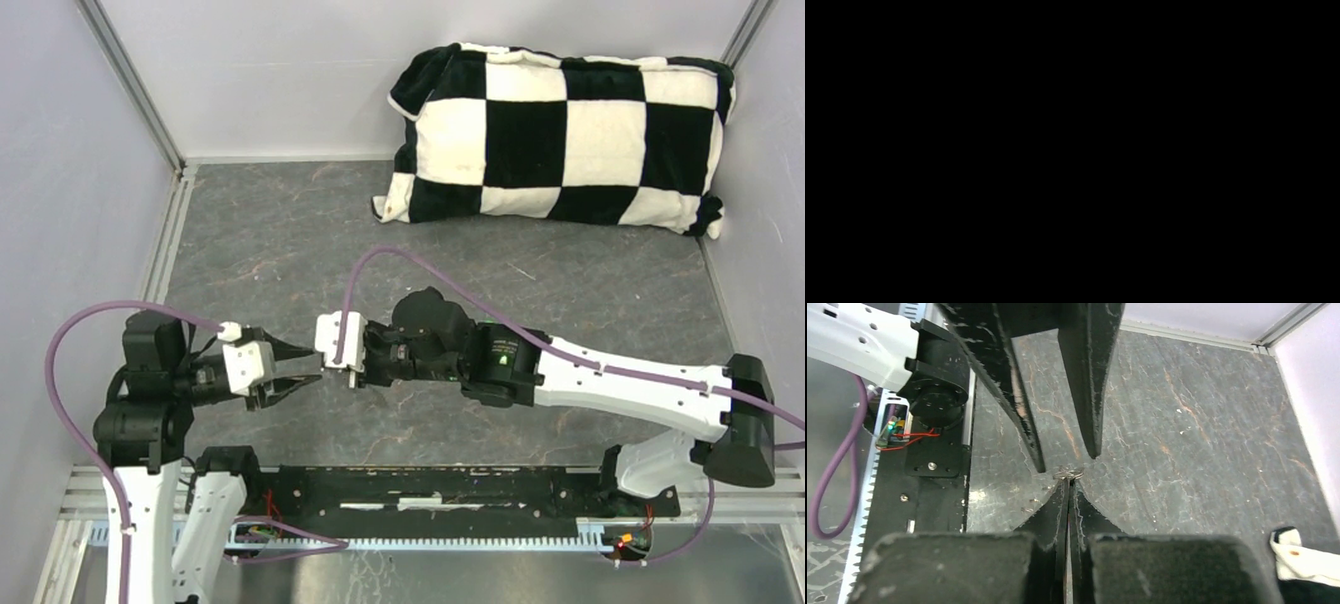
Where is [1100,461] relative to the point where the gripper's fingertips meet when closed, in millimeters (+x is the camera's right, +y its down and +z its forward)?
(49, -5, 304)

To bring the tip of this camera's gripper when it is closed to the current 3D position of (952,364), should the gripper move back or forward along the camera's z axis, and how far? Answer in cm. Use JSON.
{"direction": "forward", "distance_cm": 14.6}

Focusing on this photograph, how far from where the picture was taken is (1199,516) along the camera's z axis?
0.469 metres

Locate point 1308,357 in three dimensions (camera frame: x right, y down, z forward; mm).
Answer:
(554, -230, 633)

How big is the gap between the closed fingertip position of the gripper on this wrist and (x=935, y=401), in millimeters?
228

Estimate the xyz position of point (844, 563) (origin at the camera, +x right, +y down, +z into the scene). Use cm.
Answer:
(-26.9, 12.9, 31.9)

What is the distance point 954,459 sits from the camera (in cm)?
38.3

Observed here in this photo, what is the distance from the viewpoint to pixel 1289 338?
0.676 m

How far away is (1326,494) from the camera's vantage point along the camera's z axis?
56.6 centimetres

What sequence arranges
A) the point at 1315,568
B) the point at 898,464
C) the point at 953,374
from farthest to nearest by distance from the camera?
the point at 1315,568 > the point at 898,464 > the point at 953,374

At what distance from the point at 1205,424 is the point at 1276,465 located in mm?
176

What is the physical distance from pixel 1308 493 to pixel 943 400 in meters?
0.693

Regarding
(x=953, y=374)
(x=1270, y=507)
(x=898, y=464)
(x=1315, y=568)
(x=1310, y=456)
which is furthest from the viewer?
(x=1310, y=456)

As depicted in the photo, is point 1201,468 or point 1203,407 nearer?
point 1201,468

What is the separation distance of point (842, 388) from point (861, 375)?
0.167 metres

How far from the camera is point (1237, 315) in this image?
651 mm

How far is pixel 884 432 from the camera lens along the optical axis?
370 mm

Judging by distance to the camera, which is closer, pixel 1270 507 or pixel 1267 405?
pixel 1270 507

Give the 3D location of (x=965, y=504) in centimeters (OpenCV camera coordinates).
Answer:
(-14.8, 6.9, 37.7)

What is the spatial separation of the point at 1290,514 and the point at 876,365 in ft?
2.286

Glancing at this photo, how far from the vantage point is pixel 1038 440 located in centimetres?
13.4

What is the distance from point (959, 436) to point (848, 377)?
180 mm

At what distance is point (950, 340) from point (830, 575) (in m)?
0.305

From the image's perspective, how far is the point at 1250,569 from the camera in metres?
0.031

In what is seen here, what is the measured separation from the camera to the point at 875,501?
0.345m

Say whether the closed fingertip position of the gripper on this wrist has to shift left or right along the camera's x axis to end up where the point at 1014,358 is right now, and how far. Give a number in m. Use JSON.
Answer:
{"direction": "left", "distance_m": 0.021}
